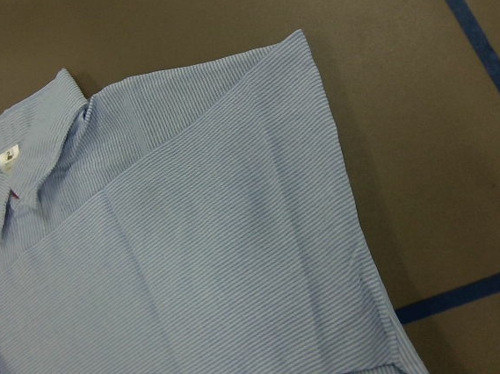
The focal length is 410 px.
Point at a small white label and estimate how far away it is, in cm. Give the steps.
Pixel: (7, 158)
Edges: (1, 169), (13, 146)
Span in pixels = √((13 - 1)² + (169 - 146)²) = 26 px
Actual span ≈ 2.4 cm
Depth = focal length · actual span / span in pixels = 410 · 2.4 / 26 = 37.8 cm
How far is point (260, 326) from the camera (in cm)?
27.3
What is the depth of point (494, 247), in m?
0.241
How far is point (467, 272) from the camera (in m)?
0.243
